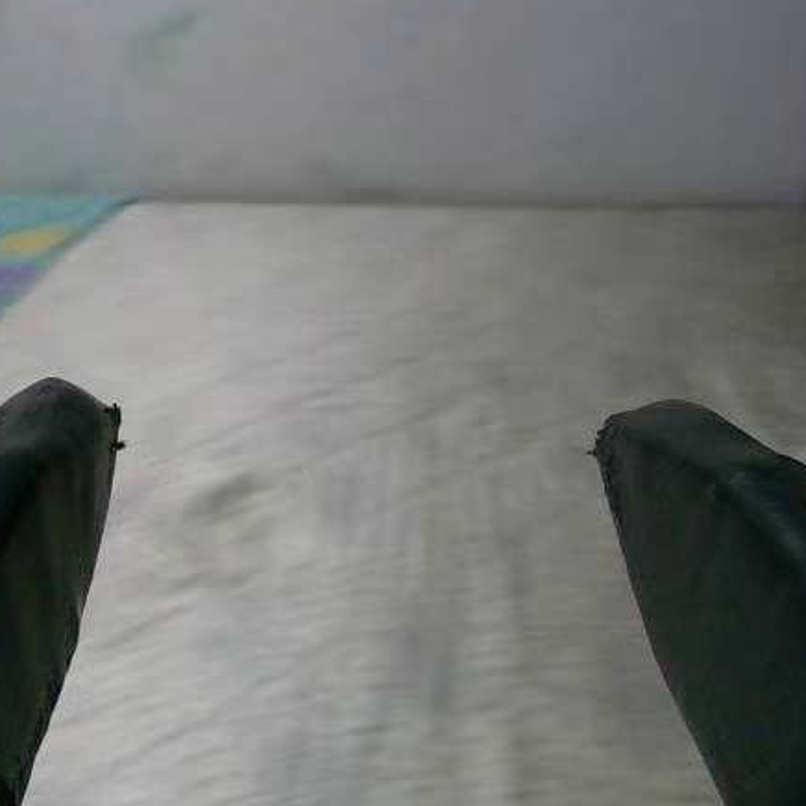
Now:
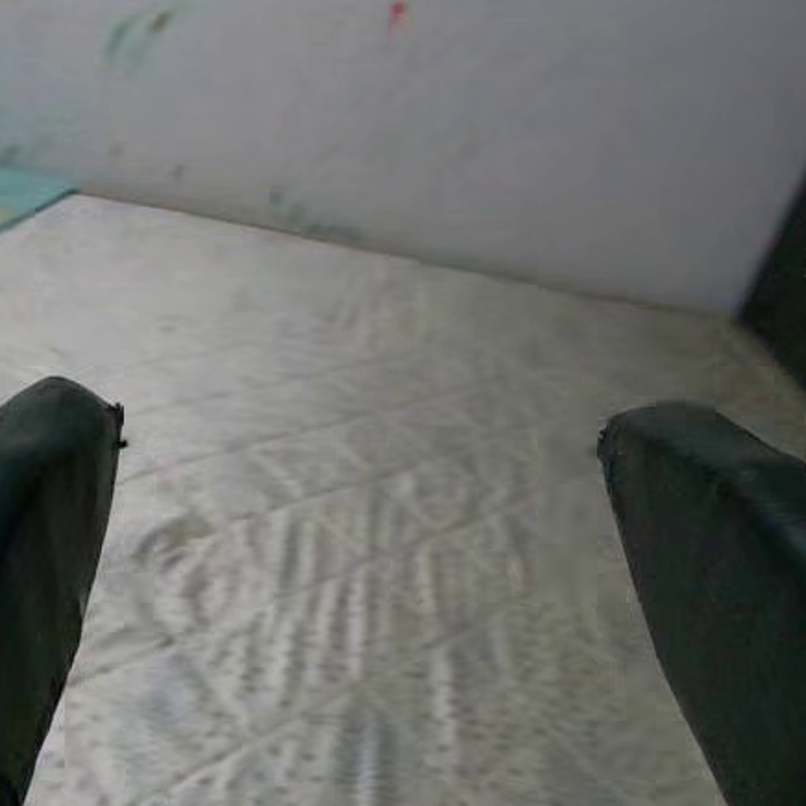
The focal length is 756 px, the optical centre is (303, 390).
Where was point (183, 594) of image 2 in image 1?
[249, 540]
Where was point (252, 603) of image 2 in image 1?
[310, 541]
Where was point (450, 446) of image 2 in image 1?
[500, 377]
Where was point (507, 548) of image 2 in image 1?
[559, 466]
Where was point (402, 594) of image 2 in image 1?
[454, 518]
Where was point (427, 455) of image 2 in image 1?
[478, 389]
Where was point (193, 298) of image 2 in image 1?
[243, 279]
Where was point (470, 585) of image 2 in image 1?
[523, 502]
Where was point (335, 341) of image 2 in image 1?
[382, 296]
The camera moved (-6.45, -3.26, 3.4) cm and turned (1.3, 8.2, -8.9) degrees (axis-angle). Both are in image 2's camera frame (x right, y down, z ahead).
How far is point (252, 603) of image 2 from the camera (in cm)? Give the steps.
In image 1: (310, 541)
Lens distortion: small
With the camera's turn undone = (310, 541) rotated by (-1.3, -8.2, 8.9) degrees = (176, 551)
Disparity in x = 176 - 252 = -76 px
Pixels from centre = 176 - 303 = -127 px
Depth = (focal length * move right - pixels from centre * move ahead) / disparity = (756 * (-6.45) - (-127) * 3.4) / (-76) = (-4876.2 - (-431.8)) / (-76) = -4444.4 / (-76) = 58.5 cm
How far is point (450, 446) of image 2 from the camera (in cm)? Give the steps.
In image 1: (500, 377)
Lens distortion: small
With the camera's turn undone = (500, 377) rotated by (-1.3, -8.2, 8.9) degrees = (387, 416)
Disparity in x = 387 - 450 = -63 px
Pixels from centre = 387 - 303 = 84 px
Depth = (focal length * move right - pixels from centre * move ahead) / disparity = (756 * (-6.45) - 84 * 3.4) / (-63) = (-4876.2 - 285.6) / (-63) = -5161.8 / (-63) = 81.9 cm
